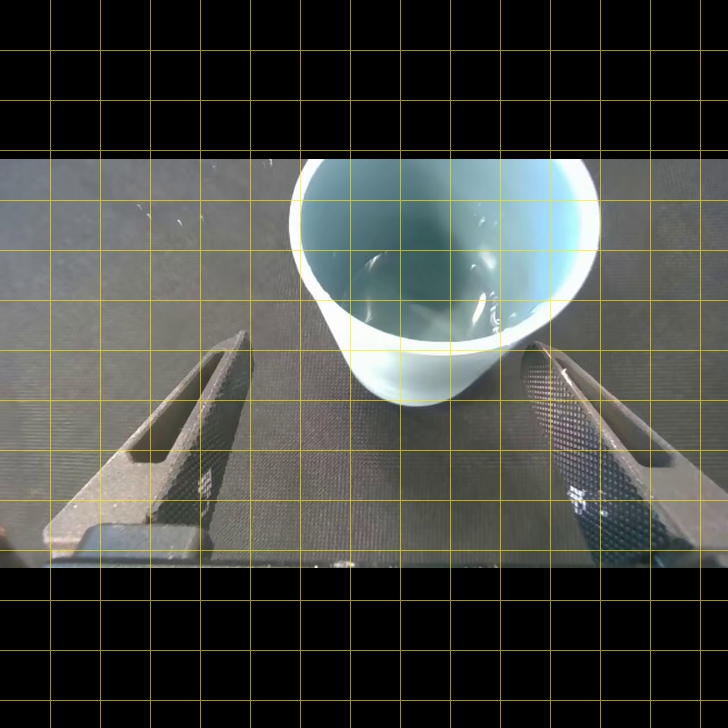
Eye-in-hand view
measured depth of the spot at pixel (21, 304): 8.0 in
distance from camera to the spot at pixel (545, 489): 6.5 in
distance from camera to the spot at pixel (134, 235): 8.3 in
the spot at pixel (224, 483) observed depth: 6.8 in
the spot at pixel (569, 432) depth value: 4.0 in
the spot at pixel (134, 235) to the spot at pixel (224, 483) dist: 6.0 in
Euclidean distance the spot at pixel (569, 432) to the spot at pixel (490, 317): 2.6 in
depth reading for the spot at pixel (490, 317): 6.1 in
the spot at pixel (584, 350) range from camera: 7.0 in
